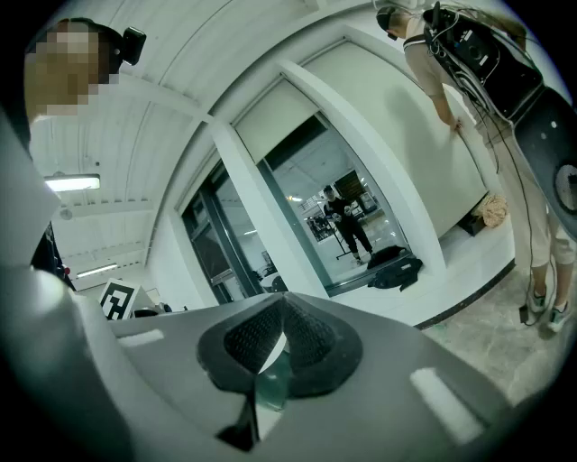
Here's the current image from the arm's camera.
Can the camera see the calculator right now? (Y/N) N
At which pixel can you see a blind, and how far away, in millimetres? (270, 113), 1015 mm
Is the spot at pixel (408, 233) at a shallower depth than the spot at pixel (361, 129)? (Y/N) N
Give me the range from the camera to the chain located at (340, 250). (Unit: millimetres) not visible
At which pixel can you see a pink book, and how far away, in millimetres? no pink book in view
